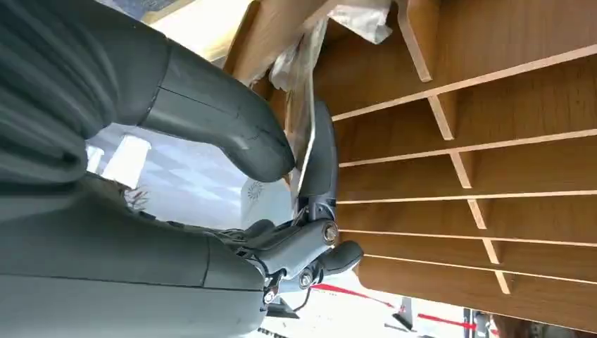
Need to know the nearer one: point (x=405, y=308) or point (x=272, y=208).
point (x=272, y=208)
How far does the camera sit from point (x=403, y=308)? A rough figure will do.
3.7 meters
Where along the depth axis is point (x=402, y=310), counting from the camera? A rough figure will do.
3.7 meters
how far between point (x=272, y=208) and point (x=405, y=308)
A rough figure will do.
3.0 meters
